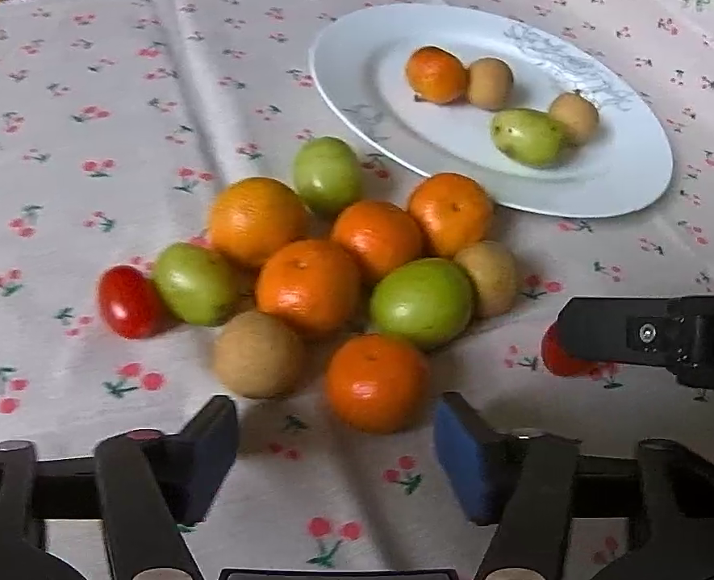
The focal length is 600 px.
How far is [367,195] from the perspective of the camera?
0.828 feet

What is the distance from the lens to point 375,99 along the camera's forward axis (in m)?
0.29

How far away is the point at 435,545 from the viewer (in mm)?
158

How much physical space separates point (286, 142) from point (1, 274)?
0.14 metres

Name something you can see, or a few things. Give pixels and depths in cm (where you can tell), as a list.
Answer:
- tomato (562,360)
- orange (377,381): 16.8 cm

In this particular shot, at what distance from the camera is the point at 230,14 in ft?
1.14

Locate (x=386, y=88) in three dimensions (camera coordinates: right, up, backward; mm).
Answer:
(16, 105, -303)

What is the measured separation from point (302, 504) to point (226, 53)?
0.25 metres

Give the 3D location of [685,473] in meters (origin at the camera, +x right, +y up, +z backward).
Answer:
(0.054, -0.031, -0.086)

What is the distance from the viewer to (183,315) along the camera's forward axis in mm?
190

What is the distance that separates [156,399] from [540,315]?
14.0 centimetres

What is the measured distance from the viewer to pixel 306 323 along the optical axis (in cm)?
18.5

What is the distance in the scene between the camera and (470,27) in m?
0.36

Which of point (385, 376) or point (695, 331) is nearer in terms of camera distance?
point (695, 331)

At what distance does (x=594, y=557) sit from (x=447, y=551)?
0.145 feet

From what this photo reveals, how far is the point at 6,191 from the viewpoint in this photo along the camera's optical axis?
0.732 feet

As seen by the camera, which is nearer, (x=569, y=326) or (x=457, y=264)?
(x=569, y=326)
